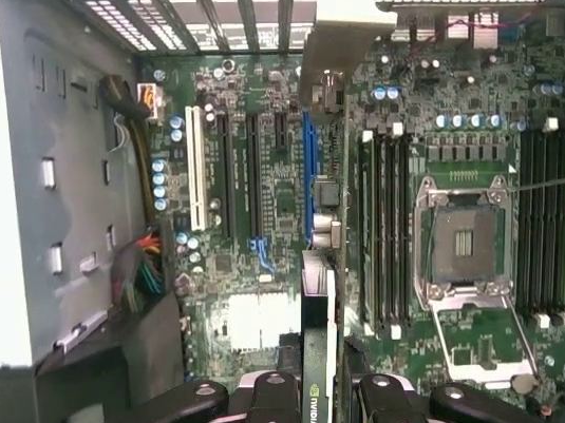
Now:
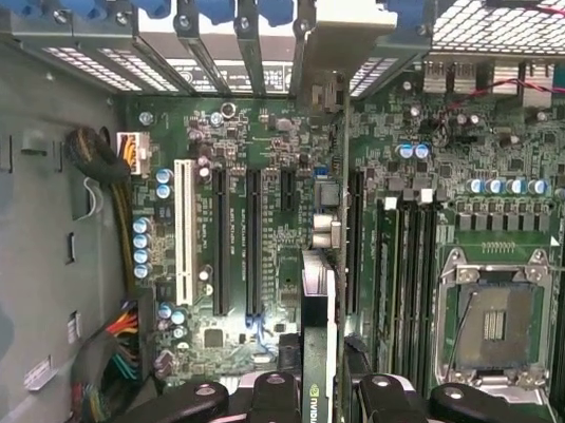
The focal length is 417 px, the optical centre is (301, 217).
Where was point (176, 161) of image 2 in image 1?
[187, 108]
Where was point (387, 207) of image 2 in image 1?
[364, 139]
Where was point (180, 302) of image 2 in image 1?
[194, 228]
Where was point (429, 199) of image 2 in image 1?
[400, 132]
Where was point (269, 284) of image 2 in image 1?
[269, 213]
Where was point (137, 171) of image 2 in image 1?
[155, 116]
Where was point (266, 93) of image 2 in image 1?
[260, 49]
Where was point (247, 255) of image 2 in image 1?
[249, 189]
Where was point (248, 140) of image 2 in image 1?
[246, 91]
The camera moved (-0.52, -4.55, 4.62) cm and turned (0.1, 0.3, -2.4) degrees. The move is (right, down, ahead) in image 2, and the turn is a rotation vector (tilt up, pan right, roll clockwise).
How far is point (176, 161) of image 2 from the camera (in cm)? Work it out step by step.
Match in image 1: (187, 108)
Lens distortion: small
Corrected for the turn = (187, 108) rotated by (-0.1, -0.3, 2.4) degrees = (189, 104)
Disparity in y = 104 − 161 = -57 px
Pixels from centre = 104 − 217 = -113 px
Depth = (focal length × move down − pixels from centre × move ahead) / disparity = (417 × (-4.55) − (-113) × 4.62) / (-57) = (-1897.35 − (-522.06)) / (-57) = -1375.29 / (-57) = 24.1 cm
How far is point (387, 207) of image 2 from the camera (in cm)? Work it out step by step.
Match in image 1: (364, 139)
Lens distortion: small
Corrected for the turn = (364, 139) rotated by (-0.1, -0.3, 2.4) degrees = (365, 142)
Disparity in y = 142 − 207 = -65 px
Pixels from centre = 142 − 217 = -75 px
Depth = (focal length × move down − pixels from centre × move ahead) / disparity = (417 × (-4.55) − (-75) × 4.62) / (-65) = (-1897.35 − (-346.5)) / (-65) = -1550.85 / (-65) = 23.9 cm
